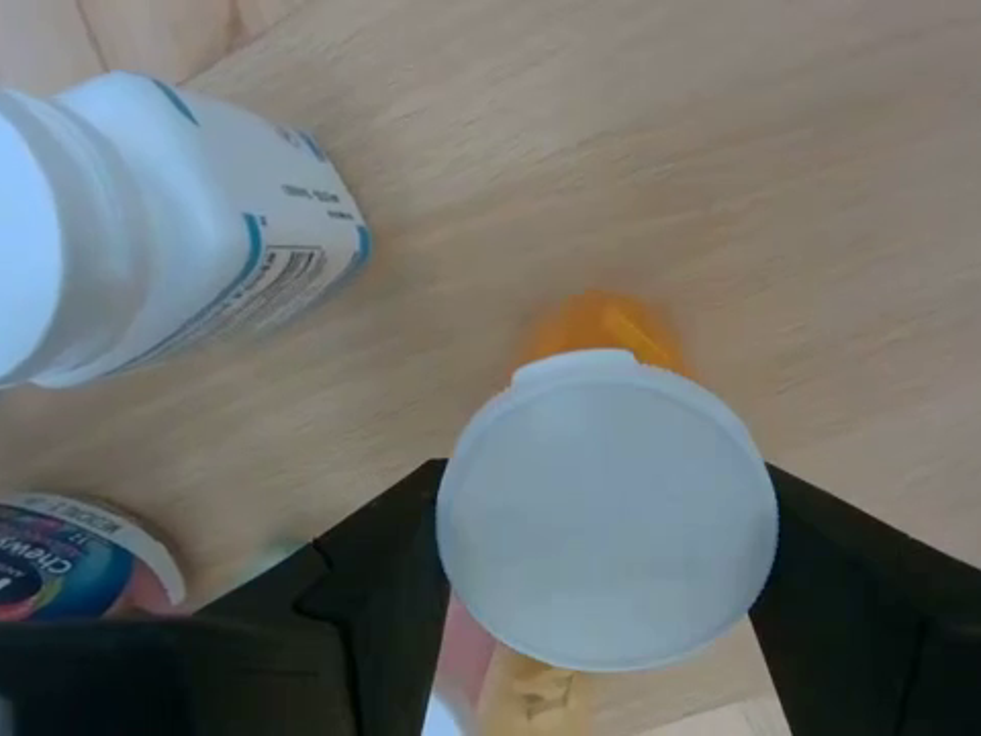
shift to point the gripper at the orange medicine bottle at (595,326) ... right: 0.5 cm, then up: 1.6 cm
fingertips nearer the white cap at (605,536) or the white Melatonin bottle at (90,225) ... the white cap
